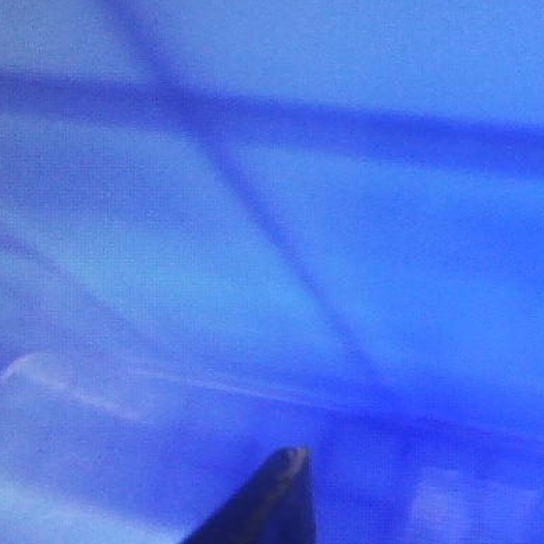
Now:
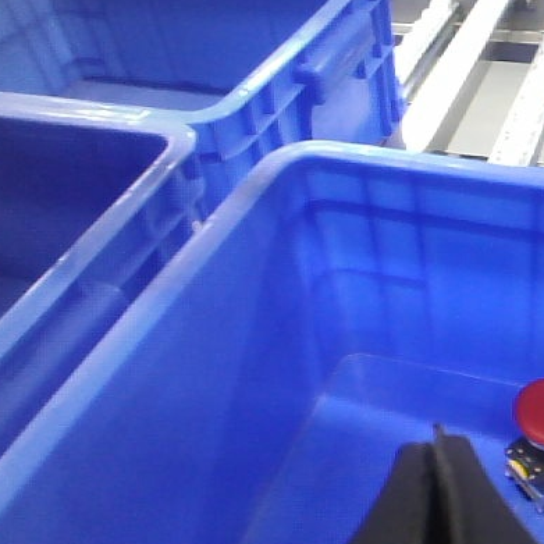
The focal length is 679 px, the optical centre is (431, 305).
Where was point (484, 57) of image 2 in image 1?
out of view
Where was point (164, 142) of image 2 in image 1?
out of view
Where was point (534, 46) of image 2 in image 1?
out of view
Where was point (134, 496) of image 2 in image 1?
out of view
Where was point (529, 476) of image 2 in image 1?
out of view
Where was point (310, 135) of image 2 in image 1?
out of view
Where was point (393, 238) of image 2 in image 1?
out of view
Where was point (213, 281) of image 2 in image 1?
out of view
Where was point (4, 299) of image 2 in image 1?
out of view
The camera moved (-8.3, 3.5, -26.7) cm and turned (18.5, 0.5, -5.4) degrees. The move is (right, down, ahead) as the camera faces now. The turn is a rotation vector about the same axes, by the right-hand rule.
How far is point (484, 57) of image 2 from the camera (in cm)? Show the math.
Same point in image 1: out of view, so can't triangulate
Depth by eye ≈ 85.3 cm
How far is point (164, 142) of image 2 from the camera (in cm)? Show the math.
Same point in image 1: out of view, so can't triangulate
Depth by eye ≈ 35.8 cm
